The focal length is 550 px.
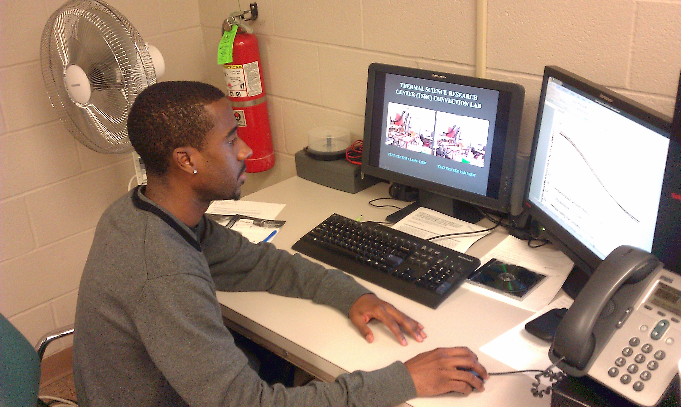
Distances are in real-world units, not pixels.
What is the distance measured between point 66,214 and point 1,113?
1.42ft

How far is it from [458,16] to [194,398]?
1205mm

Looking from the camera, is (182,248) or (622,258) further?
(182,248)

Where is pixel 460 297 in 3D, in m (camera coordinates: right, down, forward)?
(0.27, 0.21, 1.25)

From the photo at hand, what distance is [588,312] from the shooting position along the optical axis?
80 centimetres

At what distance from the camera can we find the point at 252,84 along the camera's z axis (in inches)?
84.4

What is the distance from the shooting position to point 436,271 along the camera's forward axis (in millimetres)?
1286

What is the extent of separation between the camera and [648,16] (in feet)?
4.04

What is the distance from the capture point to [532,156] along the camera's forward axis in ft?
4.57

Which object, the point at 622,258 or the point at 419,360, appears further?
the point at 419,360

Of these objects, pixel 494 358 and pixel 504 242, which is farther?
pixel 504 242

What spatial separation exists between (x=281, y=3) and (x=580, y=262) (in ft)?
4.64

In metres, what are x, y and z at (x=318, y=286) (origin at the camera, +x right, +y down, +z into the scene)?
(-0.05, 0.19, 1.27)

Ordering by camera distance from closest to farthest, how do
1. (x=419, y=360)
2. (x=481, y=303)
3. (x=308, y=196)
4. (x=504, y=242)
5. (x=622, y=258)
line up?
(x=622, y=258) → (x=419, y=360) → (x=481, y=303) → (x=504, y=242) → (x=308, y=196)

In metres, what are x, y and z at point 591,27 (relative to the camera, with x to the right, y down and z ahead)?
(0.60, -0.42, 1.32)

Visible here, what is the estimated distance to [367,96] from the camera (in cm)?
170

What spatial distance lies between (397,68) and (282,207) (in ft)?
1.84

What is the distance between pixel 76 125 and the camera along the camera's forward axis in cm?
176

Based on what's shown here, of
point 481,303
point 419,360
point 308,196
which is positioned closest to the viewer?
point 419,360

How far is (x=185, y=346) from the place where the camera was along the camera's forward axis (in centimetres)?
95

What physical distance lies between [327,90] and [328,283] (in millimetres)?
970

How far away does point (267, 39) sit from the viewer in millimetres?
2152

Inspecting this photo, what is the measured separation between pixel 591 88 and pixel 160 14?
1.74m
